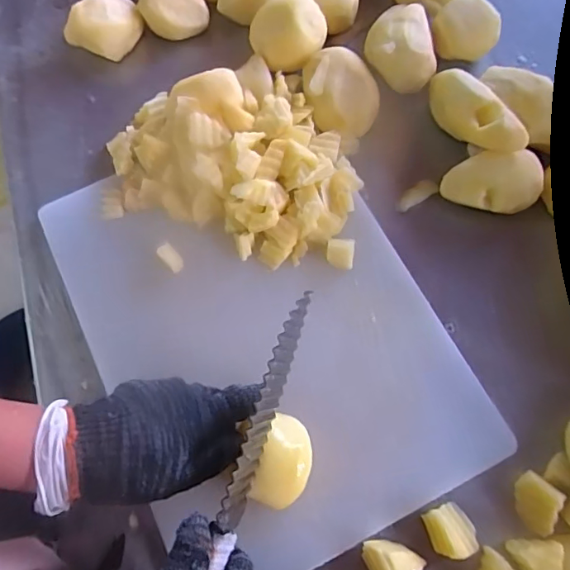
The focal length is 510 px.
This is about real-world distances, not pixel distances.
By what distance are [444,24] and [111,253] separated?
0.365m

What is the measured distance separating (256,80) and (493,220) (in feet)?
0.794

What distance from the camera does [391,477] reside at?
1.173 ft

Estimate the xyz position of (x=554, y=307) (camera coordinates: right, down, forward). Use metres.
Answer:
(0.212, 0.018, 0.398)

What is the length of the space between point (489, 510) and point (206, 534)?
21.1cm

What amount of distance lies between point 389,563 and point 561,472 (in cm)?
14.1

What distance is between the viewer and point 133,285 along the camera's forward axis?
43.0cm

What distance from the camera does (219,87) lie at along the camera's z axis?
41.7 cm

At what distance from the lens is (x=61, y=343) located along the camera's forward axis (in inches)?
16.60

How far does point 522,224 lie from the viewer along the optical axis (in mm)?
421

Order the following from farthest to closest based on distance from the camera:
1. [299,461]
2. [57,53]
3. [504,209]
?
1. [57,53]
2. [504,209]
3. [299,461]

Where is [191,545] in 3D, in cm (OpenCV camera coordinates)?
(-5.0, 13.8, 26.8)

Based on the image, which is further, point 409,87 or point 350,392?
point 409,87

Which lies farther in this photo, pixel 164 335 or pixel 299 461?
pixel 164 335

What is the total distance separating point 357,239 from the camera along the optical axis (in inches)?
16.50

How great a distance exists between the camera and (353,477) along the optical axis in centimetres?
35.9

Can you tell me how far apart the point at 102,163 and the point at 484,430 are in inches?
15.45

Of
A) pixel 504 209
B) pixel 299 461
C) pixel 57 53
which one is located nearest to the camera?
pixel 299 461

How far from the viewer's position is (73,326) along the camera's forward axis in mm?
422

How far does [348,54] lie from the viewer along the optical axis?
451 mm

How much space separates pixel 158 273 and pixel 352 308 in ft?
0.547

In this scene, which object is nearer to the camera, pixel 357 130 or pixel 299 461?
pixel 299 461

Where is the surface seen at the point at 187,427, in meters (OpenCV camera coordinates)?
(-0.058, 0.085, 0.303)
